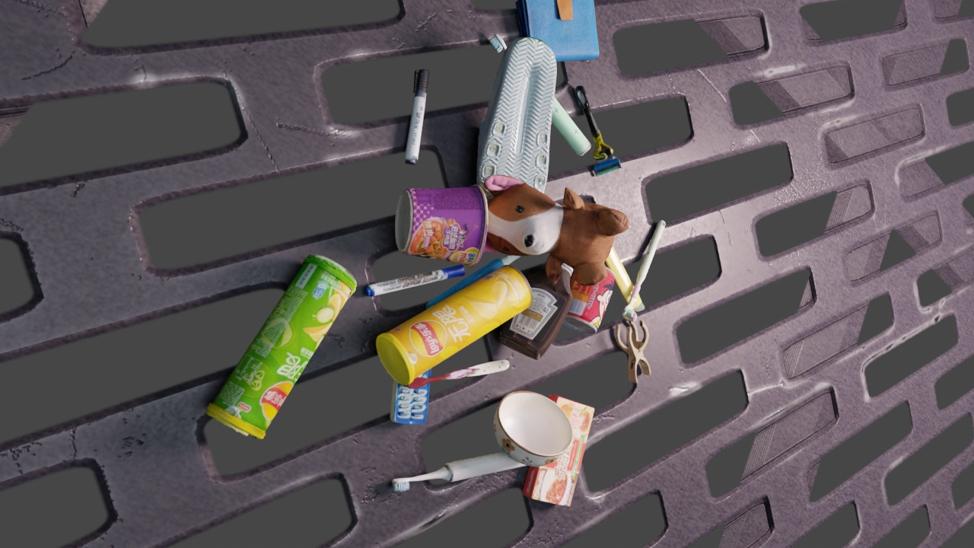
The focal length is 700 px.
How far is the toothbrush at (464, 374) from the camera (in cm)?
95.0
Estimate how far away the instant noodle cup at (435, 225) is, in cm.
90.7
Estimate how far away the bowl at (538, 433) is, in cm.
98.4
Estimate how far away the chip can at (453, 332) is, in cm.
91.4
